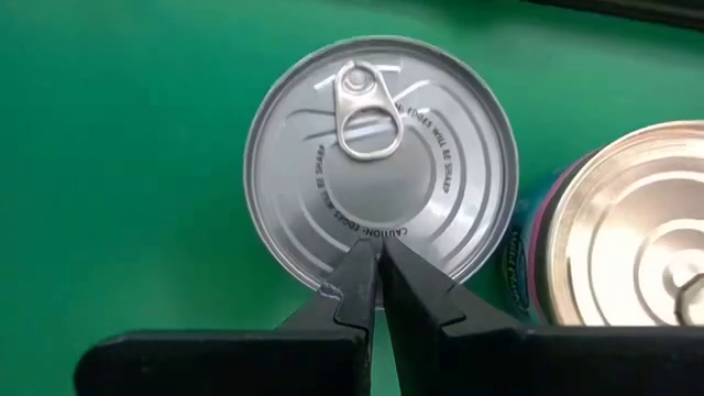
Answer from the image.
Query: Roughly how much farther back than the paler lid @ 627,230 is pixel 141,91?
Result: In this image, pixel 141,91 is behind the paler lid @ 627,230 by roughly 50 millimeters.
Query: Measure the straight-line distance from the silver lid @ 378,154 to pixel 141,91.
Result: In the real scene, the silver lid @ 378,154 and pixel 141,91 are separated by 109 millimeters, point to point.
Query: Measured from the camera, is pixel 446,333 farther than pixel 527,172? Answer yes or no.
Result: No
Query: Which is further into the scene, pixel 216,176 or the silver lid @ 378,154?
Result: Between pixel 216,176 and the silver lid @ 378,154, the greater distance from the camera belongs to pixel 216,176.
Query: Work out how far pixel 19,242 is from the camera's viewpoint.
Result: From the lens, pixel 19,242 is about 145 millimeters away.
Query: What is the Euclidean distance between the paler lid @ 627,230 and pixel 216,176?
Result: The real-world distance between the paler lid @ 627,230 and pixel 216,176 is approximately 143 millimeters.
